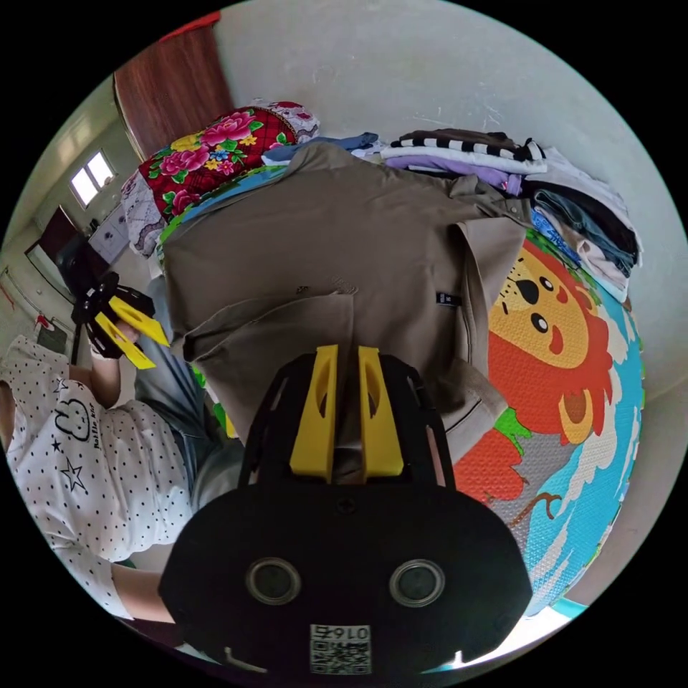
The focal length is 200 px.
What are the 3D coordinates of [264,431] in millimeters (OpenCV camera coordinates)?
(-31, 31, 69)

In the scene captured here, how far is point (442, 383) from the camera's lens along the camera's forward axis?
0.511 ft

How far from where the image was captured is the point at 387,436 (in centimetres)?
6.9

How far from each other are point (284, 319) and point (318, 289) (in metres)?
0.06

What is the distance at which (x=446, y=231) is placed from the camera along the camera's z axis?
26.0cm

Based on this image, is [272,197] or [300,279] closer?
[300,279]

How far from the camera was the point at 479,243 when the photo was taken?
0.751ft

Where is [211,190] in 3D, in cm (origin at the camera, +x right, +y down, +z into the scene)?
(-50.9, -60.0, 51.8)

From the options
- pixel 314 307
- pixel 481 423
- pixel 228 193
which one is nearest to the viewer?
pixel 481 423

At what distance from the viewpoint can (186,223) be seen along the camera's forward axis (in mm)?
436

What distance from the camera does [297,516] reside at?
0.04m

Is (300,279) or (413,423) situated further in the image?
(300,279)

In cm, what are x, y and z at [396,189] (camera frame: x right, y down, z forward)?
(11.3, -35.4, 35.6)

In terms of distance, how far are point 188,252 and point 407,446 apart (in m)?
0.55

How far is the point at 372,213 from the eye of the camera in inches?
12.27

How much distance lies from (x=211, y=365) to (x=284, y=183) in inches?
21.62

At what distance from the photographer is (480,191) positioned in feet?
0.99

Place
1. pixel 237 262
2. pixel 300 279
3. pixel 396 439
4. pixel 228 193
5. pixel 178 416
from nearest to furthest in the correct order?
pixel 396 439 < pixel 300 279 < pixel 237 262 < pixel 178 416 < pixel 228 193

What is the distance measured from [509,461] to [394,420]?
16.4cm

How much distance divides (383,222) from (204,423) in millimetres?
669

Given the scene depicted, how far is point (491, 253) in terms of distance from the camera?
23.1cm

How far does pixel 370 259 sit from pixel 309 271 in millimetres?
84

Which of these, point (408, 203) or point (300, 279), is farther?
point (408, 203)
